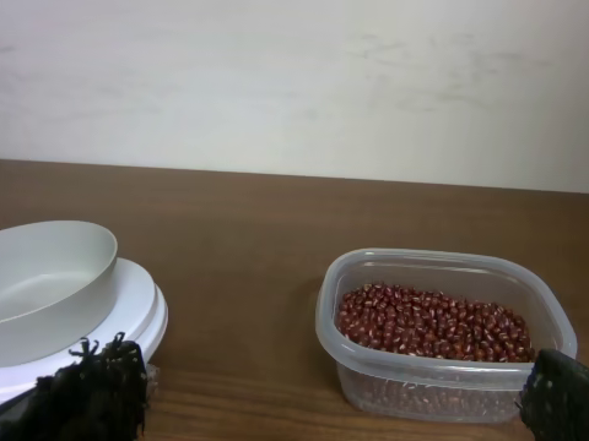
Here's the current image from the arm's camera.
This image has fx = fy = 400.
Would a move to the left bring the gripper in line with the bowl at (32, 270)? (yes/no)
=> yes
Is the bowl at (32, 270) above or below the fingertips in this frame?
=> above
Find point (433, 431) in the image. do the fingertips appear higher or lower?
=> higher
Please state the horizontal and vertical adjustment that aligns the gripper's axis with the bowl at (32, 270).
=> 24.7 centimetres left, then 9.6 centimetres down
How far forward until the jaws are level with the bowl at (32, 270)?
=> 19.6 centimetres
